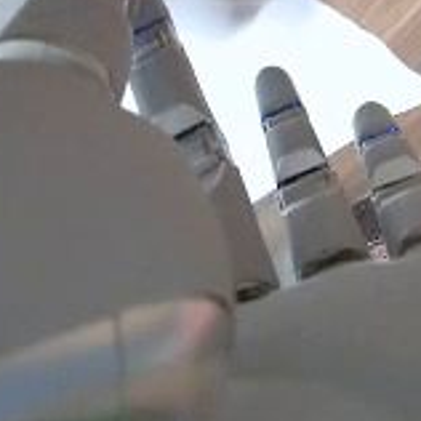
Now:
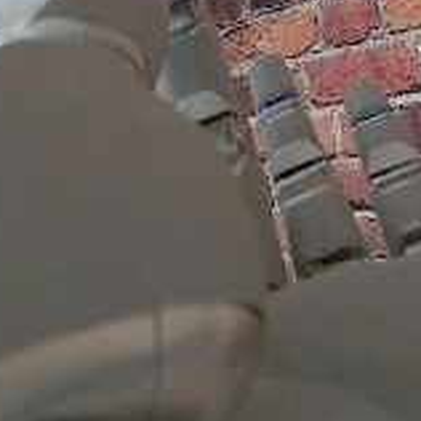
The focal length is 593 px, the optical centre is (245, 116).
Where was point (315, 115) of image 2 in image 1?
out of view
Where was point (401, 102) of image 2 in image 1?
out of view
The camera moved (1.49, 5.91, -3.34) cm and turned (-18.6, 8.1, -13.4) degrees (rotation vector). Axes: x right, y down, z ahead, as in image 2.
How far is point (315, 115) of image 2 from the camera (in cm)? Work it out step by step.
Same point in image 1: out of view, so can't triangulate
Estimated depth: about 82.7 cm
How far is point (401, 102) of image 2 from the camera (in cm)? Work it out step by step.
Same point in image 1: out of view, so can't triangulate
Estimated depth: about 71.8 cm
